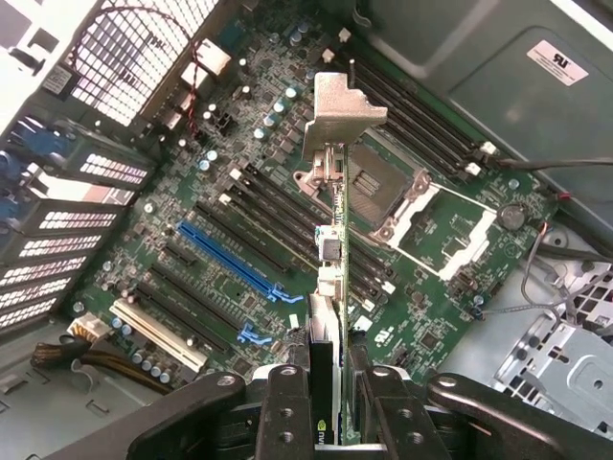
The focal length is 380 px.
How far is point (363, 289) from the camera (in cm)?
30.8
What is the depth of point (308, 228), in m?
0.306
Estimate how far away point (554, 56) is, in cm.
19.8
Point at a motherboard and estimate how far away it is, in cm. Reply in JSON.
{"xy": [207, 270], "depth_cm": 30.8}
